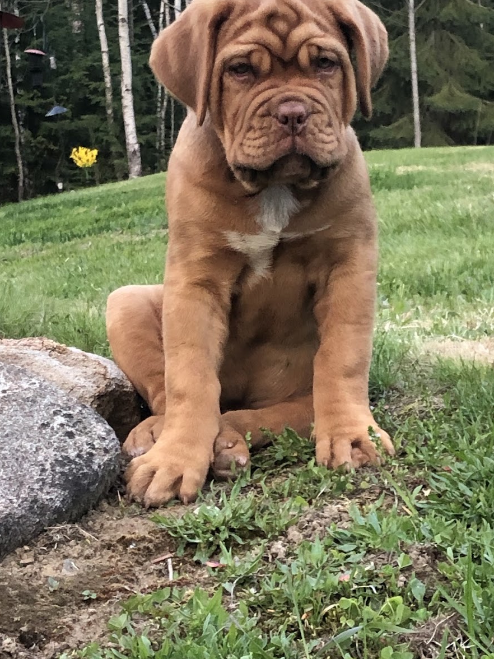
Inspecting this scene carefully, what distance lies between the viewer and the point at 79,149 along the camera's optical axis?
77.0 ft

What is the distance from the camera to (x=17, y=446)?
2.47m

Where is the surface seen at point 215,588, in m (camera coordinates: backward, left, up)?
(-2.07, 0.08, -0.66)

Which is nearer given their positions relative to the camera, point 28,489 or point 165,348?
point 28,489

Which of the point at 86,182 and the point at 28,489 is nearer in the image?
the point at 28,489

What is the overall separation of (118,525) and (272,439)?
27.9 inches

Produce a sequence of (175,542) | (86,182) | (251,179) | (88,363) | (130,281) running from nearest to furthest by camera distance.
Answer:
(175,542), (251,179), (88,363), (130,281), (86,182)

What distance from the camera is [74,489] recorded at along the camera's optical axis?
2.46 meters

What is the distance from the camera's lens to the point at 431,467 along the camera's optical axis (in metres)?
2.61

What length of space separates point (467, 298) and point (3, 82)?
26271 millimetres

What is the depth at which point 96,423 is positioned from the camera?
2728 mm

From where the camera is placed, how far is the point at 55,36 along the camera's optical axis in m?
28.3

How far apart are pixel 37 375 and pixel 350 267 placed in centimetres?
118

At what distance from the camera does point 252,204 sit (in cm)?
285

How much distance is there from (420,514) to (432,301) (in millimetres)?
2896

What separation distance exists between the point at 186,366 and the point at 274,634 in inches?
45.7

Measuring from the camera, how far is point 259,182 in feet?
9.09

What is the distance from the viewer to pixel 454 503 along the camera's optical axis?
2319 millimetres

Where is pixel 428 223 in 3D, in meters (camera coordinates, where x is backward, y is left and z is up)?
(-7.56, -1.70, 0.99)

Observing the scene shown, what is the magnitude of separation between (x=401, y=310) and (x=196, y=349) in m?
2.36

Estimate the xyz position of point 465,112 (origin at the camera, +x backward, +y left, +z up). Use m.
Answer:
(-29.17, -7.89, 7.83)

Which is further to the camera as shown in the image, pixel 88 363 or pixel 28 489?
pixel 88 363

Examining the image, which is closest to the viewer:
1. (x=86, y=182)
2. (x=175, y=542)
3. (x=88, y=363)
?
(x=175, y=542)
